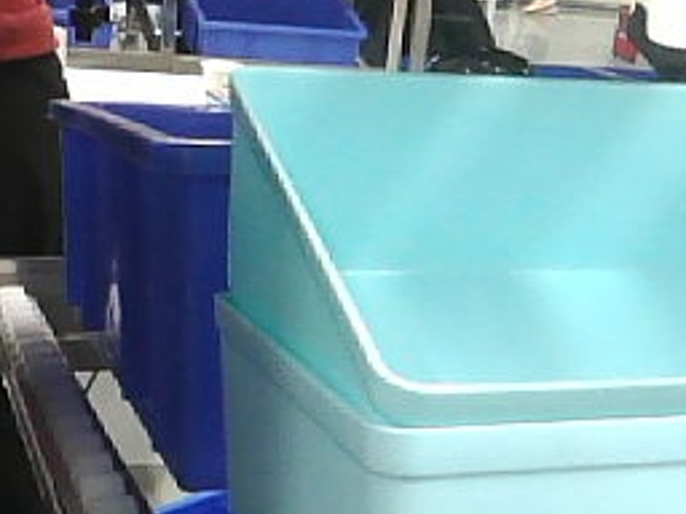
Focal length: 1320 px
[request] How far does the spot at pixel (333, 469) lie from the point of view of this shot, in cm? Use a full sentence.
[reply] The photo places the spot at pixel (333, 469) at a depth of 42.1 cm.
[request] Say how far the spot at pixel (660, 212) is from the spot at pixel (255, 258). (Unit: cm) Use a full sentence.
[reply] The straight-line distance between the spot at pixel (660, 212) and the spot at pixel (255, 258) is 24.3 cm.
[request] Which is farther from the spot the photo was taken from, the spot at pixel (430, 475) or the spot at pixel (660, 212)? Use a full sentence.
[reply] From the camera's viewpoint, the farther of the spot at pixel (430, 475) and the spot at pixel (660, 212) is the spot at pixel (660, 212).
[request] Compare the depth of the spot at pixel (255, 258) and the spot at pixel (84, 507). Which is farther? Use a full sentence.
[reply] In terms of distance to the camera, between the spot at pixel (255, 258) and the spot at pixel (84, 507) the larger belongs to the spot at pixel (84, 507).
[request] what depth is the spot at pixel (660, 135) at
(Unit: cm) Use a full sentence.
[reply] Measured from the camera, the spot at pixel (660, 135) is 61.6 cm away.
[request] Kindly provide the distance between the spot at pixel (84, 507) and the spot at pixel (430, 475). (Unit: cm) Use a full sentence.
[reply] The direct distance between the spot at pixel (84, 507) and the spot at pixel (430, 475) works out to 25.8 cm.
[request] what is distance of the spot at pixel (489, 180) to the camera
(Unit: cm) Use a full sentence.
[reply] Along the camera's viewing axis, the spot at pixel (489, 180) is 59.6 cm out.
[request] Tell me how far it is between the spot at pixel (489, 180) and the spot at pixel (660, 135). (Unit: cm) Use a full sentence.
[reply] The distance from the spot at pixel (489, 180) to the spot at pixel (660, 135) is 8.5 cm.
